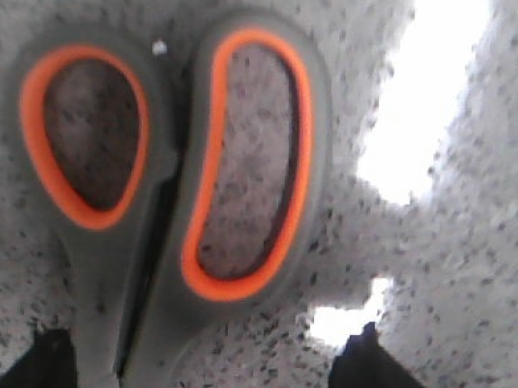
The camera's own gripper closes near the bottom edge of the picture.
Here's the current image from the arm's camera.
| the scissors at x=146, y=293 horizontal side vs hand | Left. |
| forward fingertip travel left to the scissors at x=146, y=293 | 4cm. |
